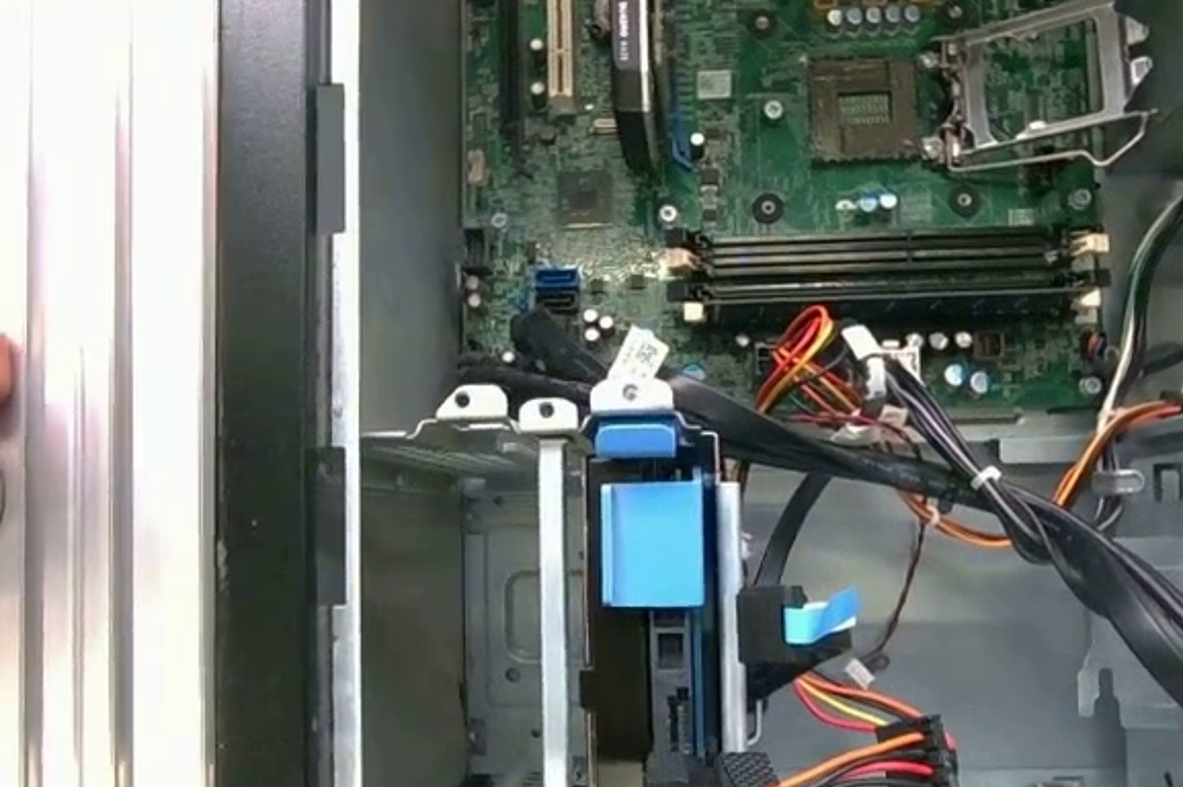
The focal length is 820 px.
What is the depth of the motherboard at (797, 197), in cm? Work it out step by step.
Real size ≈ 24.2 cm
Edge pixels: (466, 197), (1095, 197)
Apparent size = 1095 − 466 = 629 px
Depth = focal length × real size ÷ apparent size = 820 × 24.2 ÷ 629 = 31.5 cm
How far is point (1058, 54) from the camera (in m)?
0.311
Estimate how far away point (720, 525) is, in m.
0.179
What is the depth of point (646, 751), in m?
0.172
